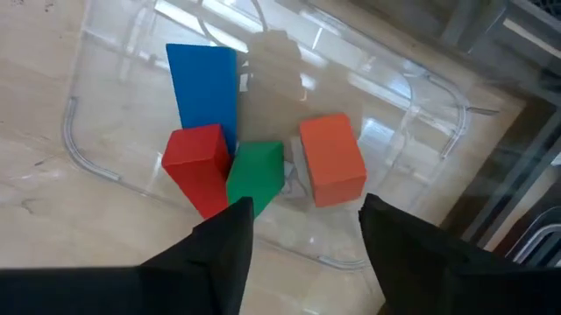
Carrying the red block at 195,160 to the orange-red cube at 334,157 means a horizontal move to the right in the frame.
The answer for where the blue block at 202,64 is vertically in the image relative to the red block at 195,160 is up.
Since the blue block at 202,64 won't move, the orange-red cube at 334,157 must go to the left in the image to meet it.
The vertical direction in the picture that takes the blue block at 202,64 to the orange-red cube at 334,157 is down.
